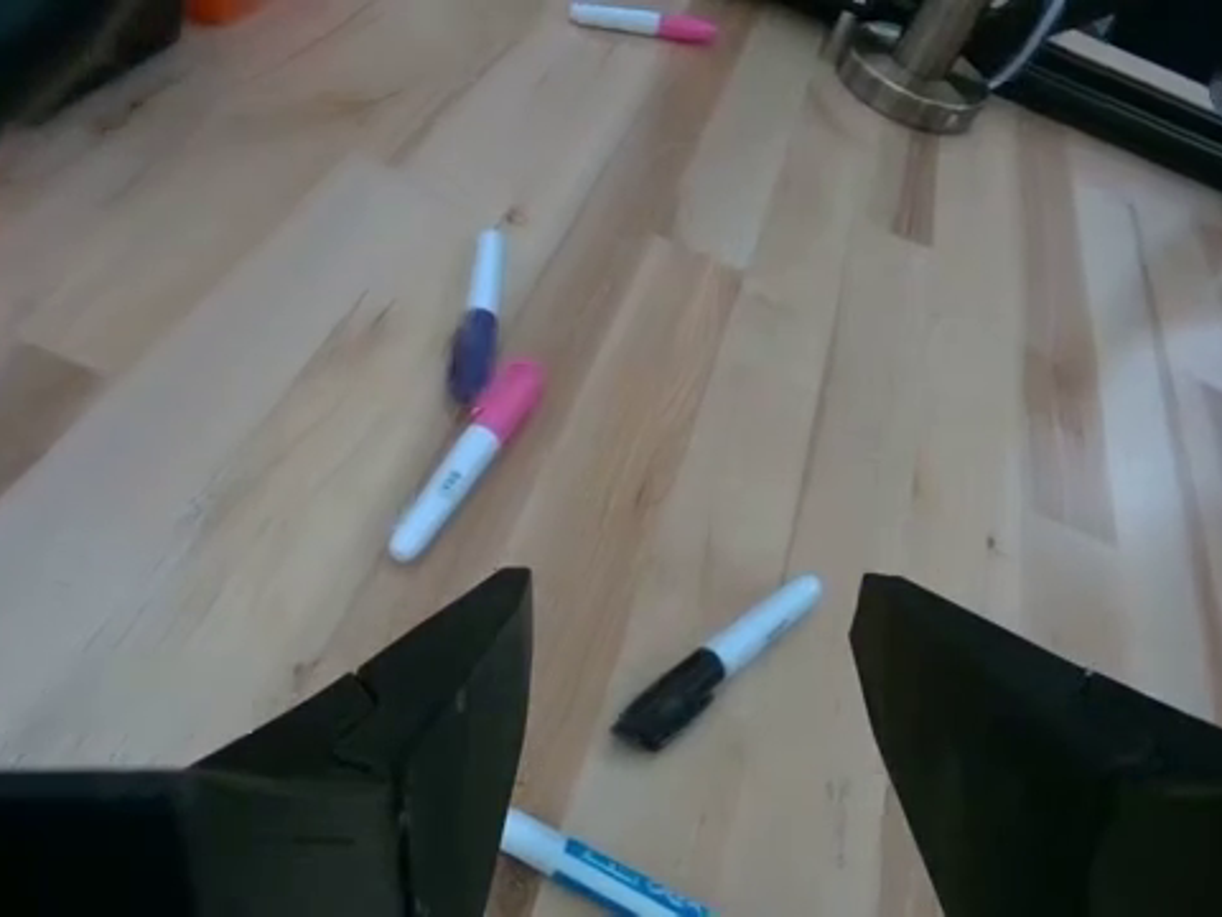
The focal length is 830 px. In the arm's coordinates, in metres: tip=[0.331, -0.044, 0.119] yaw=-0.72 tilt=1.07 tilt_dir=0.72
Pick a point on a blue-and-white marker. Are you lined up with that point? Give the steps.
Blue-and-white marker: pixel (581, 867)
Spot straight below the gripper: (554, 859)
Error right in the picture ≈ 0.007 m
Error up in the picture ≈ -0.002 m
Picture right, in the arm's axes = (cos(yaw), sin(yaw)) = (cos(-0.72), sin(-0.72)) = (0.752, -0.659)
Picture up, in the arm's axes = (-sin(yaw), cos(yaw)) = (0.659, 0.752)
Move = error right · picture right + error up · picture up = 0.007 · (0.752, -0.659) + (-0.002) · (0.659, 0.752) = (0.004, -0.006) m
New position = tip + move = (0.331, -0.044) + (0.004, -0.006) = (0.335, -0.050) m
Length of the move = √(0.004² + (-0.006)²) = 0.007 m
Lined up (within 0.02 m)? 0.007 < 0.02, so yes
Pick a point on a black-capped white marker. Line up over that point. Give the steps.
Black-capped white marker: pixel (673, 701)
Spot straight below the gripper: (554, 859)
Error right in the picture ≈ 0.030 m
Error up in the picture ≈ 0.043 m
Picture right, in the arm's axes = (cos(yaw), sin(yaw)) = (cos(-0.72), sin(-0.72)) = (0.752, -0.659)
Picture up, in the arm's axes = (-sin(yaw), cos(yaw)) = (0.659, 0.752)
Move = error right · picture right + error up · picture up = 0.030 · (0.752, -0.659) + 0.043 · (0.659, 0.752) = (0.051, 0.013) m
New position = tip + move = (0.331, -0.044) + (0.051, 0.013) = (0.382, -0.031) m
Length of the move = √(0.051² + 0.013²) = 0.053 m
Lined up to begin with (within 0.02 m)? 0.053 ≥ 0.02, so no
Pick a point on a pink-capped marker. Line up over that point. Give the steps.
Pink-capped marker: pixel (507, 398)
Spot straight below the gripper: (554, 859)
Error right in the picture ≈ -0.026 m
Error up in the picture ≈ 0.140 m
Picture right, in the arm's axes = (cos(yaw), sin(yaw)) = (cos(-0.72), sin(-0.72)) = (0.752, -0.659)
Picture up, in the arm's axes = (-sin(yaw), cos(yaw)) = (0.659, 0.752)
Move = error right · picture right + error up · picture up = -0.026 · (0.752, -0.659) + 0.140 · (0.659, 0.752) = (0.073, 0.122) m
New position = tip + move = (0.331, -0.044) + (0.073, 0.122) = (0.404, 0.078) m
Length of the move = √(0.073² + 0.122²) = 0.142 m
Lined up to begin with (within 0.02 m)? 0.142 ≥ 0.02, so no
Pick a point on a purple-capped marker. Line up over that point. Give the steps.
Purple-capped marker: pixel (474, 345)
Spot straight below the gripper: (554, 859)
Error right in the picture ≈ -0.040 m
Error up in the picture ≈ 0.162 m
Picture right, in the arm's axes = (cos(yaw), sin(yaw)) = (cos(-0.72), sin(-0.72)) = (0.752, -0.659)
Picture up, in the arm's axes = (-sin(yaw), cos(yaw)) = (0.659, 0.752)
Move = error right · picture right + error up · picture up = -0.040 · (0.752, -0.659) + 0.162 · (0.659, 0.752) = (0.077, 0.148) m
New position = tip + move = (0.331, -0.044) + (0.077, 0.148) = (0.408, 0.104) m
Length of the move = √(0.077² + 0.148²) = 0.167 m
Lined up to begin with (within 0.02 m)? 0.167 ≥ 0.02, so no
